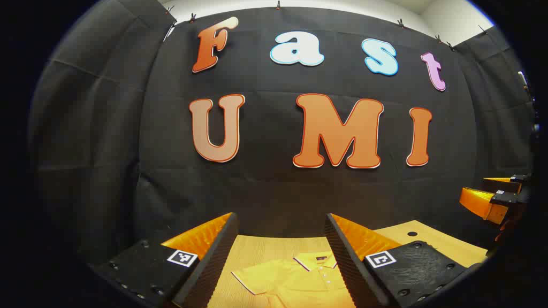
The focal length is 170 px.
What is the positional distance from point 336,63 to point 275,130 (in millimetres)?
420

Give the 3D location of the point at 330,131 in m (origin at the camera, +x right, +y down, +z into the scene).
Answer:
(0.213, -0.092, 0.607)

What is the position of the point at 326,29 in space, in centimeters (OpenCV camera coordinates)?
(24.6, -66.9, 57.9)

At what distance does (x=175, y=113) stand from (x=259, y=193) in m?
0.52

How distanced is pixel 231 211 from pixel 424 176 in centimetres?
95.5

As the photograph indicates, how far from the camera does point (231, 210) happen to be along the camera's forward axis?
65.2 centimetres

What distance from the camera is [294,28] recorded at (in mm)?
590

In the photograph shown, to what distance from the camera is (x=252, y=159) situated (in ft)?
2.08

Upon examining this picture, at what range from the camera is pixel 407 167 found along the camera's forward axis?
62.0 centimetres

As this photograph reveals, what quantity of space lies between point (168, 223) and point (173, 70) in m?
0.81

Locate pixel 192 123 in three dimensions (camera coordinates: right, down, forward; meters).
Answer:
(-0.332, -0.134, 0.632)

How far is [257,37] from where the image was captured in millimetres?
599

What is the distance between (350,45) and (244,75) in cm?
51.5

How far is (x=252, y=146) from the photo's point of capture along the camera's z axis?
24.80 inches

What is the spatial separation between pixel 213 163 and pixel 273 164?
23.7 cm

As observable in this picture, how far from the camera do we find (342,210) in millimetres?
638

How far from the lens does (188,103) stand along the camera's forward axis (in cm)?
62.7

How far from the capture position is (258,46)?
602mm
